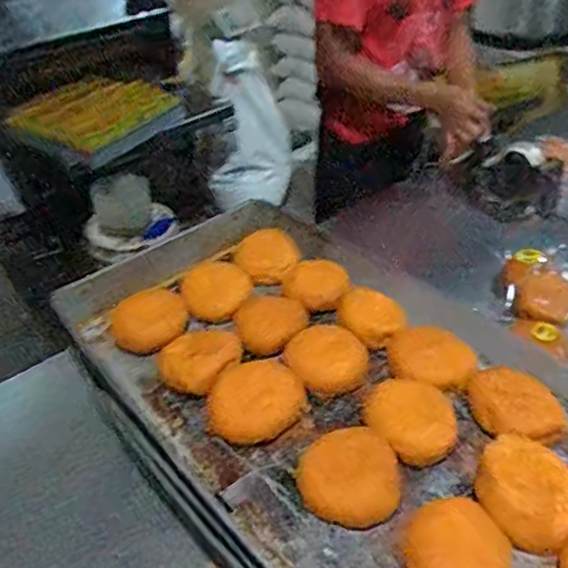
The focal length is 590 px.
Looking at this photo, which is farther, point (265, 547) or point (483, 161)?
point (483, 161)

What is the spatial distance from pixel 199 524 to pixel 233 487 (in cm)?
5.4

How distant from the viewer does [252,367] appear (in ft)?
2.40

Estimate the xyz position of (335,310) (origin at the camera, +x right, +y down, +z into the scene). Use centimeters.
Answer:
(7.2, 3.7, 84.3)

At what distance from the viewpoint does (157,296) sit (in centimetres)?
84.2

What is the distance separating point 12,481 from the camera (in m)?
0.74

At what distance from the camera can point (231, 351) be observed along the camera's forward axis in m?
0.74

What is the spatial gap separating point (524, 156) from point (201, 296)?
32.63 inches

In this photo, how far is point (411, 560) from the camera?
55.7 cm

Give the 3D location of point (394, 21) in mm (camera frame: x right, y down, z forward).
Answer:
(254, -602, 1362)

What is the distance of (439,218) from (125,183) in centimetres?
153.5

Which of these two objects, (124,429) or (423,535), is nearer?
(423,535)

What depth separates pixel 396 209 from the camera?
1476 millimetres

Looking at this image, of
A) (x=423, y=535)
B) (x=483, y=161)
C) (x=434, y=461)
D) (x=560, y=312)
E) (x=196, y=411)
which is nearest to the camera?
(x=423, y=535)

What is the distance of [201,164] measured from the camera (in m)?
2.88

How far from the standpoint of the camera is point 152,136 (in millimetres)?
2469

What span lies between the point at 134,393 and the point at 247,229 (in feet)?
1.13

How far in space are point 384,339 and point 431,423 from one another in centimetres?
15.9

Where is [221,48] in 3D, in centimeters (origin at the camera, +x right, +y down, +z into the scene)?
(-25.3, -94.9, 239.7)

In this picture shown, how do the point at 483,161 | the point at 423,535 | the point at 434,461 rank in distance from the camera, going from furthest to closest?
the point at 483,161, the point at 434,461, the point at 423,535

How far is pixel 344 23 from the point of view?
1.33 m

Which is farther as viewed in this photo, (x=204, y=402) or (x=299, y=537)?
(x=204, y=402)

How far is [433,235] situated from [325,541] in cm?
98.3
